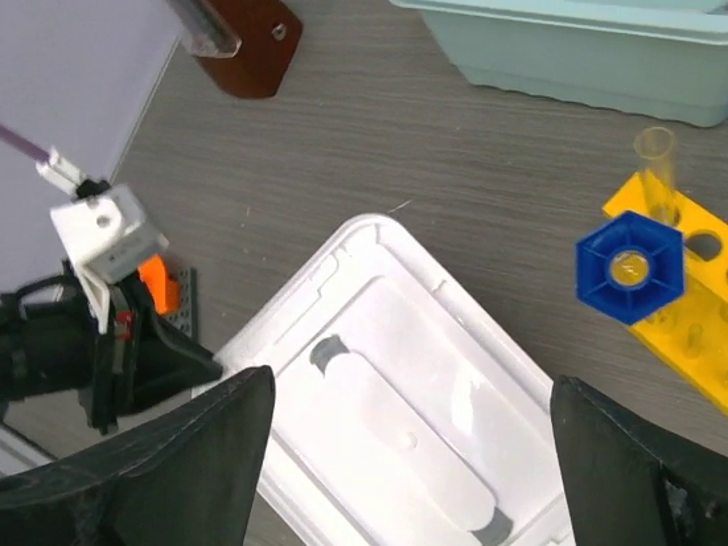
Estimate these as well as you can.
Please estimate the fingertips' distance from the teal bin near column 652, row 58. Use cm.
From the fingertips, the distance to the teal bin comes to 35.1 cm.
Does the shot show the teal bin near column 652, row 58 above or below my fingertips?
In the shot, the teal bin near column 652, row 58 is above the fingertips.
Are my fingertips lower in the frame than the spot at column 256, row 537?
No.
